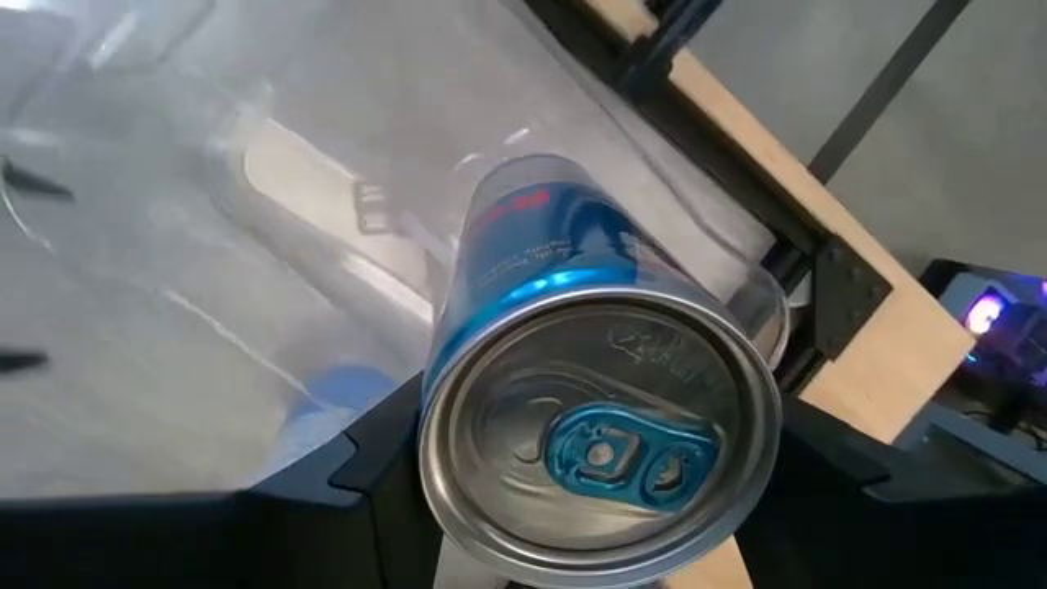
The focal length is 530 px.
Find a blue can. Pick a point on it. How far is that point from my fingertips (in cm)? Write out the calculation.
Where the fingertips would meet: at (584, 386), depth ≈ 10.9 cm
Blue can: at (563, 354), depth ≈ 7.7 cm
Forward = object depth - fingertip depth = 7.7 - 10.9 = -3.2 cm
Right of the fingertips ≈ -0.6 cm
Down from the fingertips ≈ -1.0 cm
Total distance = √(forward² + right² + down²) = √((-3.2)² + (-0.6)² + (-1.0)²) = 3.4 cm
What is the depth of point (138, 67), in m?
0.246
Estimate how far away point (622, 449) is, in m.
0.081
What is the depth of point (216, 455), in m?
0.298
